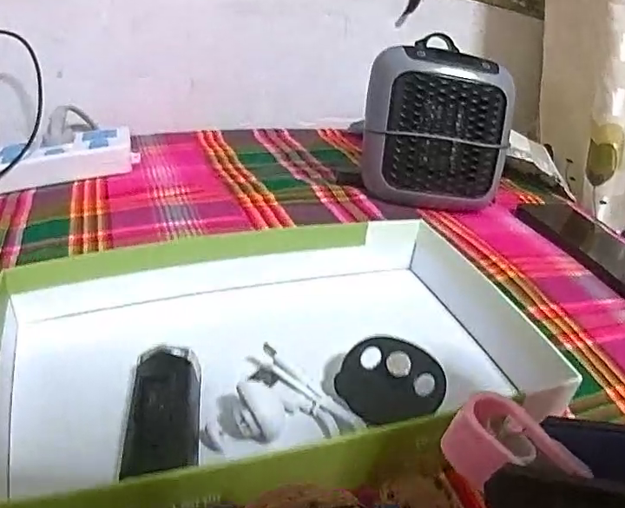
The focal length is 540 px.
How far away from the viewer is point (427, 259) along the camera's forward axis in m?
0.321

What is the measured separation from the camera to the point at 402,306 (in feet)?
0.993

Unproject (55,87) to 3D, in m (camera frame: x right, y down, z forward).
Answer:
(-0.272, -0.196, 0.519)

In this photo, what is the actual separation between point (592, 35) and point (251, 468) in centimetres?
56.9

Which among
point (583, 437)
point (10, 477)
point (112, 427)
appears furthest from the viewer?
point (112, 427)

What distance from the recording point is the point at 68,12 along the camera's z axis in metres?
0.488

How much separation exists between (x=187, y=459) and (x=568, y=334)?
9.56 inches

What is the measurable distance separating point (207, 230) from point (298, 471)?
23.6 cm

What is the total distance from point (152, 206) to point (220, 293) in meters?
0.144

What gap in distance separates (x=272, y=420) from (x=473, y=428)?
0.084 meters

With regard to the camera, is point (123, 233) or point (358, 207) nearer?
point (123, 233)

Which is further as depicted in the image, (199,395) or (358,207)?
(358,207)

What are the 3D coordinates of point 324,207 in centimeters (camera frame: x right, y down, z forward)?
(0.9, -3.7, 42.6)

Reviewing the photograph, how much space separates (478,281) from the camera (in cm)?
27.8

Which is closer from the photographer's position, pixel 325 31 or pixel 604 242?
pixel 604 242

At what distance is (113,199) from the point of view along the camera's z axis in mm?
411

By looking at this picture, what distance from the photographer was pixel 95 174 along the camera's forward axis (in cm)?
45.6

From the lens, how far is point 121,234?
1.176 feet

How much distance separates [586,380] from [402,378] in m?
0.124

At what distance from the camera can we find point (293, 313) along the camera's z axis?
28.6 centimetres

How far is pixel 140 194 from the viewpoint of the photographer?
42.1 centimetres

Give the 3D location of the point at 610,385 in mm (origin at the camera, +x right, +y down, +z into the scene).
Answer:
(171, 66, 265)

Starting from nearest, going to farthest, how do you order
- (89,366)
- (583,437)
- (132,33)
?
1. (583,437)
2. (89,366)
3. (132,33)
